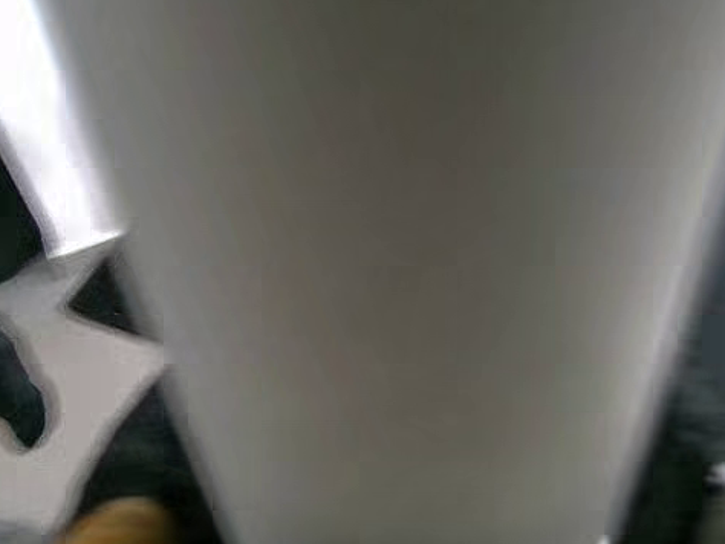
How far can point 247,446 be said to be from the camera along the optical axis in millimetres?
64

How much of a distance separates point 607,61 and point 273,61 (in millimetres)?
22

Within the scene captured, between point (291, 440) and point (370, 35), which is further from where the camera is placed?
point (291, 440)

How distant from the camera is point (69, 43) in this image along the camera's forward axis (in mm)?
45

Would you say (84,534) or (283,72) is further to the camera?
(84,534)

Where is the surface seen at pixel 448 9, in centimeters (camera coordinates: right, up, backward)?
(0.5, 1.6, -3.7)

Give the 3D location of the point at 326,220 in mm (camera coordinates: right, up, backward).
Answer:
(-3, 4, -46)

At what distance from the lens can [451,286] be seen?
49 millimetres

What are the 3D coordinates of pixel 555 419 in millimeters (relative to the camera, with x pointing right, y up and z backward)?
(19, -14, -61)

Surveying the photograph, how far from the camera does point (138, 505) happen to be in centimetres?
6.4

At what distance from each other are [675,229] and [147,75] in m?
0.04

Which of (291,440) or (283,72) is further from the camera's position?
(291,440)

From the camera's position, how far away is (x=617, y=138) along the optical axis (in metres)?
0.04

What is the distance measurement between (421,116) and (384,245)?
0.01 m

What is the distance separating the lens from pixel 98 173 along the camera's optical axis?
5.2 cm

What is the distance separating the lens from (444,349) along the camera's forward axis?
5.3 centimetres

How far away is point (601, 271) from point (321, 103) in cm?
2.7

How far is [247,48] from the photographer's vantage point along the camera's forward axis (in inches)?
1.56

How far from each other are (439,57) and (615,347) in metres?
0.04

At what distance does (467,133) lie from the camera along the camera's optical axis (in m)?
0.04
